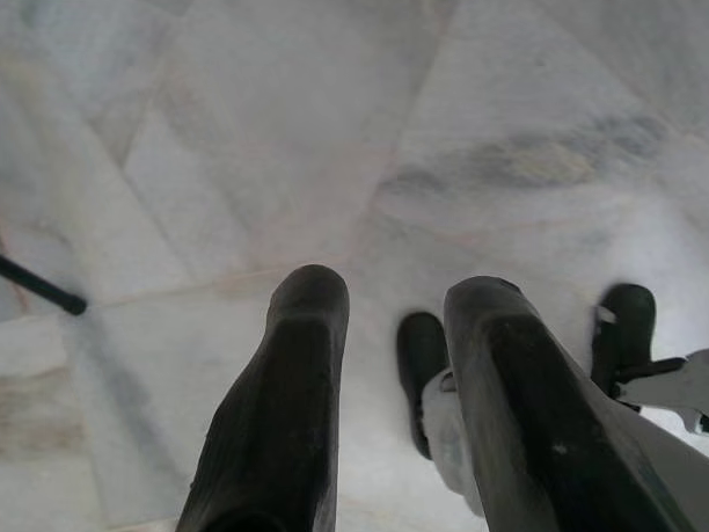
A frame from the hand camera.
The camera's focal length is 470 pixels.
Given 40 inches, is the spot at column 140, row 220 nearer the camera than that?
yes
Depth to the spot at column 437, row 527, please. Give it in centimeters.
62.6 centimeters
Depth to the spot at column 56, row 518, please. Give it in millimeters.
648 millimeters
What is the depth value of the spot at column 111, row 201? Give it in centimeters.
63.8 centimeters
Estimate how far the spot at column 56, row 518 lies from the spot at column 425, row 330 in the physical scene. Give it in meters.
0.576 meters
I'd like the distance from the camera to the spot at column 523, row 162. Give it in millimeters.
610 millimeters
